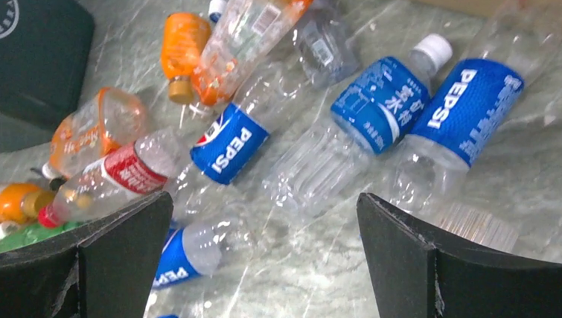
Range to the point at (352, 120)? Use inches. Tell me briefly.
Measured from the camera, the point at (352, 120) is 10.9in away.
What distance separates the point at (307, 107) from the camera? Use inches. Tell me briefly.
The z-distance from the camera to the point at (307, 107) is 14.6in.
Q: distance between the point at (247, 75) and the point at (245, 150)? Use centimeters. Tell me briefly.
The real-world distance between the point at (247, 75) and the point at (245, 150) is approximately 9.1cm.
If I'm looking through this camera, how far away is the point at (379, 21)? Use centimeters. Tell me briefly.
The distance from the camera to the point at (379, 21) is 36.8cm.
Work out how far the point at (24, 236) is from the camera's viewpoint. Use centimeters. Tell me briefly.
Looking through the camera, the point at (24, 236) is about 43.2cm away.
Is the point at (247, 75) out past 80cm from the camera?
no
